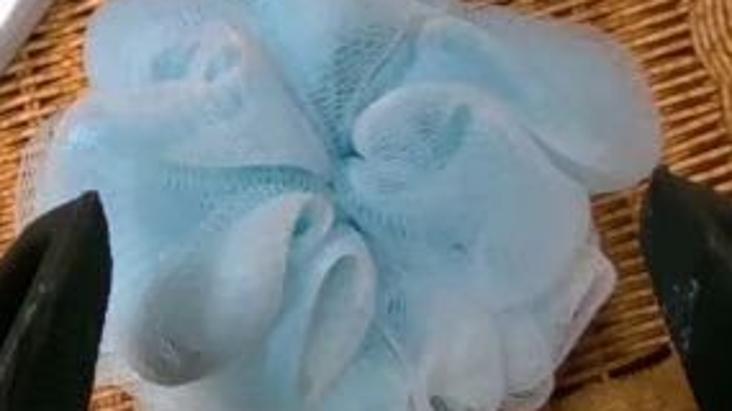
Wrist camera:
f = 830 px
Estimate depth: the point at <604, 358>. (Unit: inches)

10.4

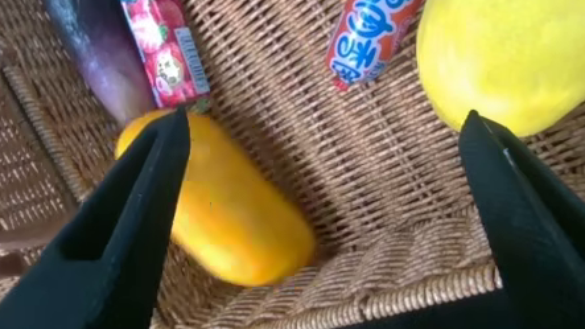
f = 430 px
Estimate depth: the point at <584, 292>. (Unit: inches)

2.9

